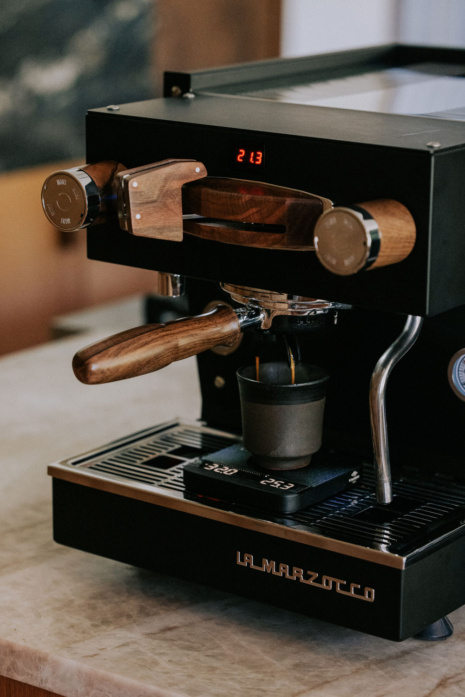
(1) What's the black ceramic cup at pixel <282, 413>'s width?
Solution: 6.2 cm
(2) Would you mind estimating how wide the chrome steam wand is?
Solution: 1.2 cm
